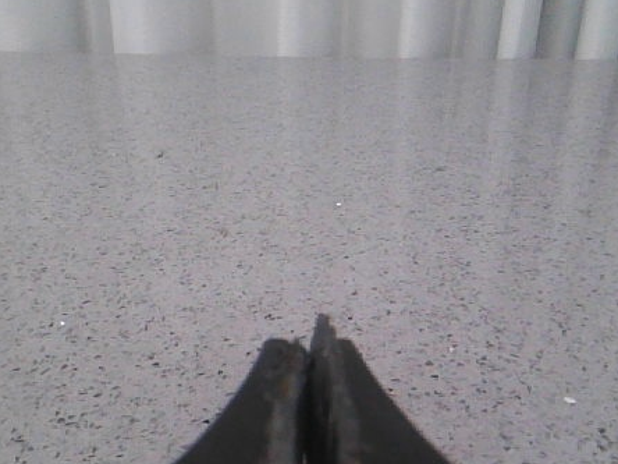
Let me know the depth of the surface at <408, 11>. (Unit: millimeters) Approx. 716 mm.
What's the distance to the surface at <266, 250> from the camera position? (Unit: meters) Approx. 0.328 m.
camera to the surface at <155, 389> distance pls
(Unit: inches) Approx. 9.3 in.
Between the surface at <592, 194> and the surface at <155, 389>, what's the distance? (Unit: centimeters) Approx. 27.7 cm.
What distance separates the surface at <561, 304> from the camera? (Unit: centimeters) Approx. 28.7 cm.
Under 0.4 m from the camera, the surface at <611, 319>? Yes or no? Yes.
